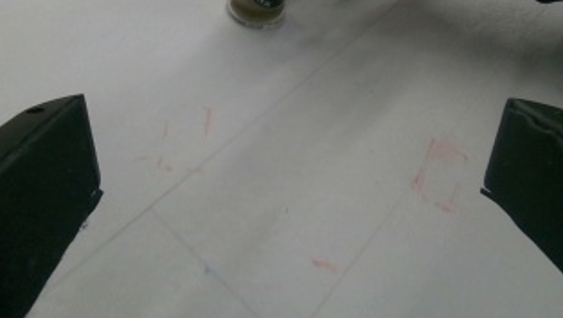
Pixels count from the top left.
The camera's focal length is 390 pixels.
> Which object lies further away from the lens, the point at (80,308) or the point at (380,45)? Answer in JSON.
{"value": "point at (380,45)"}
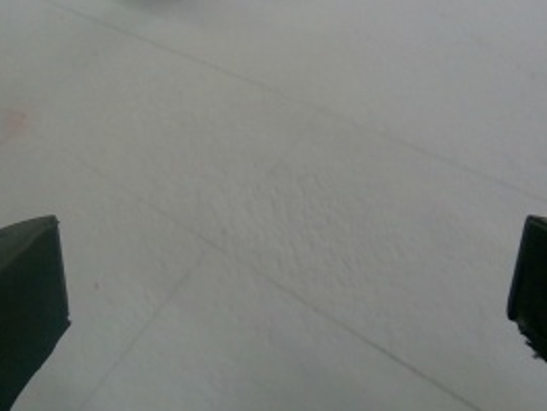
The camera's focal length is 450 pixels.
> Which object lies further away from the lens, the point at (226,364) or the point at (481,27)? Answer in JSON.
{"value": "point at (481,27)"}
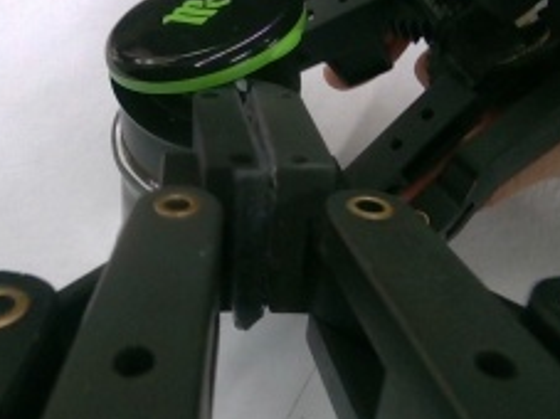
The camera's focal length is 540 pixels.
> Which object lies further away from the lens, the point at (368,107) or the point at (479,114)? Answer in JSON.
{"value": "point at (368,107)"}
